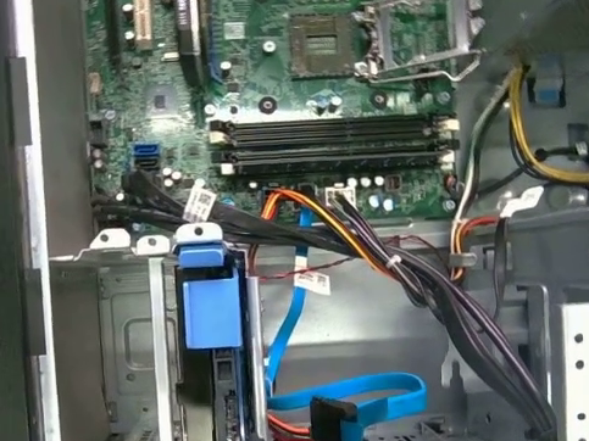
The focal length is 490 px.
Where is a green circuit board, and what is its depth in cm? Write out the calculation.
Position in the image: (143, 100)
Endpoints: (89, 102), (453, 102)
Apparent size = 453 − 89 = 364 px
Physical size ≈ 24.5 cm
Depth = focal length × physical size / apparent size = 490 × 24.5 / 364 = 33.0 cm
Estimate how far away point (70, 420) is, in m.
0.242
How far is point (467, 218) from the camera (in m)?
0.330
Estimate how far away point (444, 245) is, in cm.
33.2
